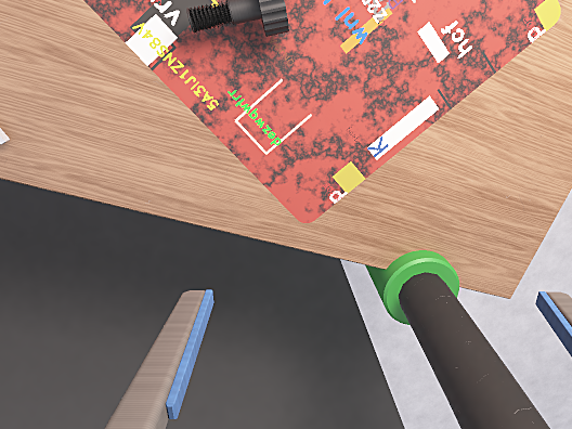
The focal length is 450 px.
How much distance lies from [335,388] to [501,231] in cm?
41.0

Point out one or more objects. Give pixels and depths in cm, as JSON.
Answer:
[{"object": "bolt", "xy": [247, 8], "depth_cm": 35.6}]

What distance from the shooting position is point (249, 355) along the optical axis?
2.530ft

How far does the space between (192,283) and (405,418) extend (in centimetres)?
124.2

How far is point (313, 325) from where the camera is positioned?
0.904 m

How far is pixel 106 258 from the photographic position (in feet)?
2.969

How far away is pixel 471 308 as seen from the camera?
155.3cm

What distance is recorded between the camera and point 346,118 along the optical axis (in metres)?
0.432

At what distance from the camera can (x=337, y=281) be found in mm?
1103

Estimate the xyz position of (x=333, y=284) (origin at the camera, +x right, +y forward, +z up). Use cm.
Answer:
(11.5, 108.1, -16.8)

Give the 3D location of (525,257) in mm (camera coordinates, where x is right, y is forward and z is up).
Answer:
(286, 516, -51)

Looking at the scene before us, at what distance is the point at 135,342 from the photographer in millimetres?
724

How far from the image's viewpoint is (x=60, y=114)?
0.412 metres

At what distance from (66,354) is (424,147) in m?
0.565

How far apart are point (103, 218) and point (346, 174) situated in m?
0.750
